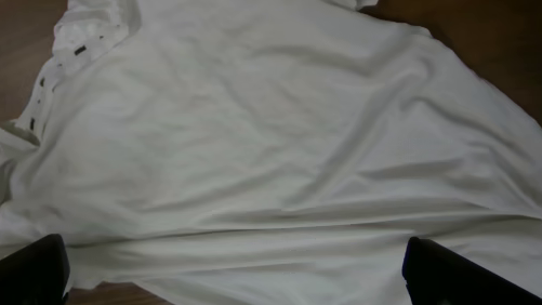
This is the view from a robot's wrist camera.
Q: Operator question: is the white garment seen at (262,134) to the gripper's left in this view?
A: No
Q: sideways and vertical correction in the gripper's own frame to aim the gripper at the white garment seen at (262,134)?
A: You'd move 1.8 centimeters right and 8.7 centimeters down.
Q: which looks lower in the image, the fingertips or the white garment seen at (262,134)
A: In the image, the fingertips appear lower than the white garment seen at (262,134).
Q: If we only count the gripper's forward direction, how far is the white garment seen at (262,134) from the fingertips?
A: Estimated 24.9 centimeters.
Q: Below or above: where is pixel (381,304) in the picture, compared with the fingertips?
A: In the picture, pixel (381,304) is below the fingertips.
